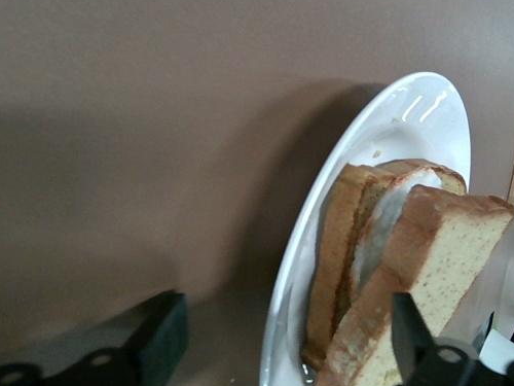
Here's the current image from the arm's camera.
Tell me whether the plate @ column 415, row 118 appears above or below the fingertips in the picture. above
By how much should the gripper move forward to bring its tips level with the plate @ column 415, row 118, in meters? about 0.06 meters
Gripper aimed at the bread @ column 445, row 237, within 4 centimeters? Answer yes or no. no
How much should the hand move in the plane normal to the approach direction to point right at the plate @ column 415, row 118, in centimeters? right 7 centimeters, up 8 centimeters
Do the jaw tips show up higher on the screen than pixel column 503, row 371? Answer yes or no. yes
